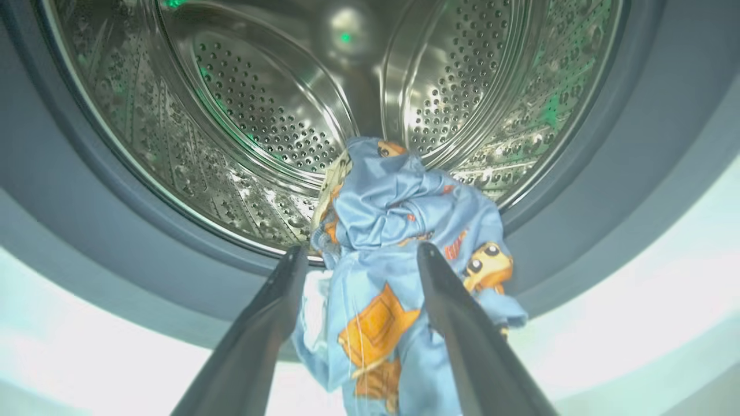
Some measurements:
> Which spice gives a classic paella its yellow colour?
Saffron
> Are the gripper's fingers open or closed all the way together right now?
Open, with a gap between them
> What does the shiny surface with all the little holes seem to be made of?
Metal, likely stainless steel
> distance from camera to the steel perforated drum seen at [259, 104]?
The steel perforated drum seen at [259, 104] sits about 42.8 cm away.
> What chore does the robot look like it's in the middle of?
Loading or unloading a washing machine
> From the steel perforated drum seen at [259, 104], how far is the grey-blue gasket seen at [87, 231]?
Roughly 34.1 cm in a straight line.
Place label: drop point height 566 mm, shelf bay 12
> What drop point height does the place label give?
The label gives a drop point height of 566 mm.
